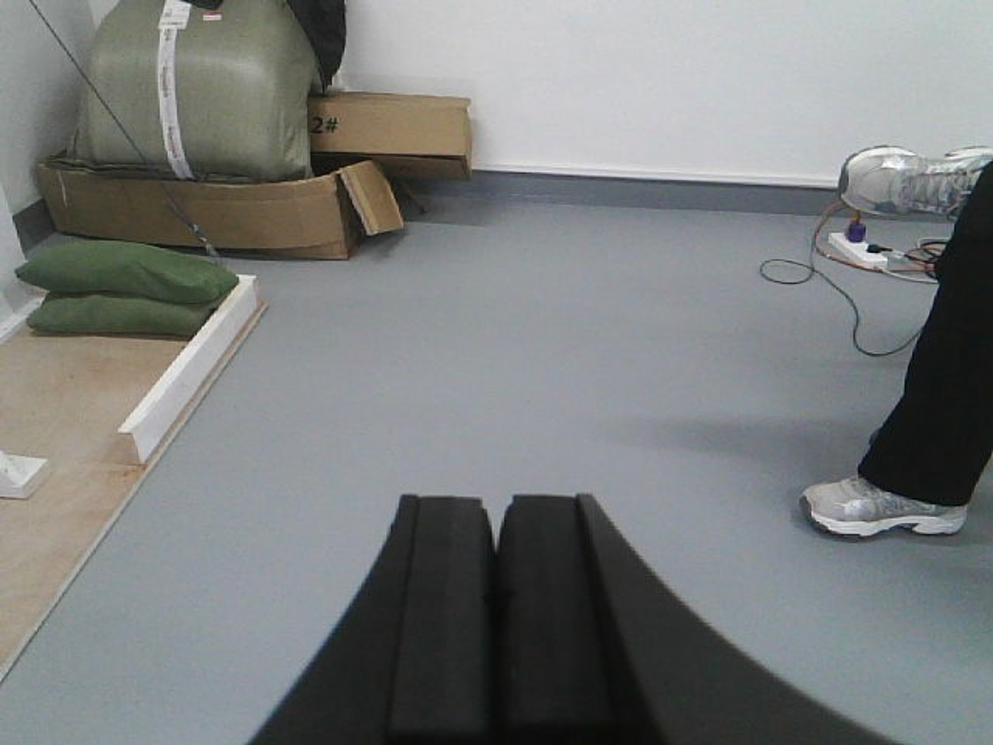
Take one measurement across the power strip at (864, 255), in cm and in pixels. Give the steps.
Physical size ≈ 19.6 cm
Edge pixels: (829, 238), (886, 266)
Apparent size = √((886 - 829)² + (266 - 238)²) = 64 px
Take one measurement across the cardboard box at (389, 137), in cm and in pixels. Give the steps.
Physical size ≈ 24.6 cm
Edge pixels: (388, 174), (392, 95)
Apparent size = √((392 - 388)² + (174 - 95)²) = 79 px
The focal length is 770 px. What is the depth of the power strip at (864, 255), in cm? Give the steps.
Depth = focal length × physical size / apparent size = 770 × 19.6 / 64 = 235.8 cm
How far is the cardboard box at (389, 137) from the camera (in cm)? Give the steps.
Depth = focal length × physical size / apparent size = 770 × 24.6 / 79 = 239.8 cm
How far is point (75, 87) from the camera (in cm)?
249.3
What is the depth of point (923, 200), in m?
1.215
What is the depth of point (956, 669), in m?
1.159
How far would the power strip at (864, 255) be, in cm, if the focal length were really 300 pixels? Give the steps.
Depth = focal length × physical size / apparent size = 300 × 19.6 / 64 = 91.9 cm
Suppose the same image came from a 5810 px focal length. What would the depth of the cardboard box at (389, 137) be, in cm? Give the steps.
Depth = focal length × physical size / apparent size = 5810 × 24.6 / 79 = 1809.2 cm
